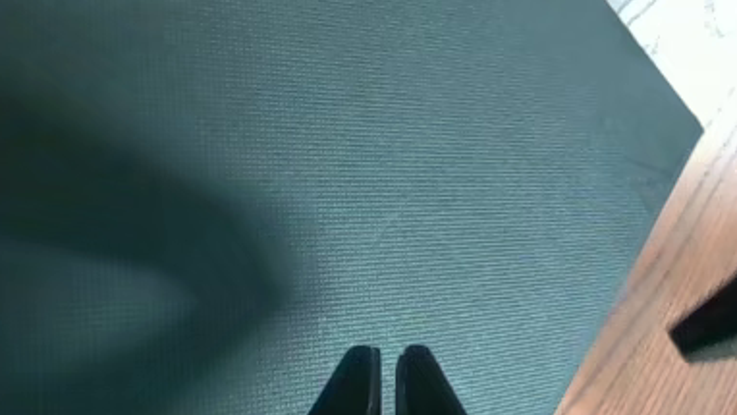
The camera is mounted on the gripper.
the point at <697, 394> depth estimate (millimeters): 333
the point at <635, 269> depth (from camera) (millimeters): 310
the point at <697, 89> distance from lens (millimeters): 341
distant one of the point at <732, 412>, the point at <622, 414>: point at <732, 412>
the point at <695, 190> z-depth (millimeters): 337
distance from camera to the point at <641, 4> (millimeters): 319
